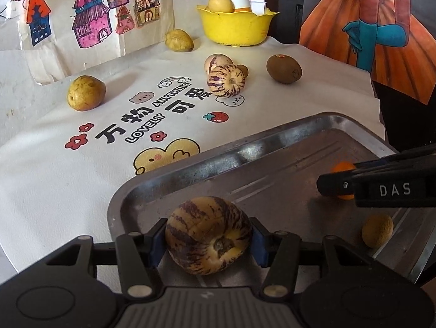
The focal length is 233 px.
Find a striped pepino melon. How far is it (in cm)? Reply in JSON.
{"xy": [208, 243], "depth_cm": 11.9}
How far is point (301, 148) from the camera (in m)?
0.24
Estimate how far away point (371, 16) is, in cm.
53.2
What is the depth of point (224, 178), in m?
0.21
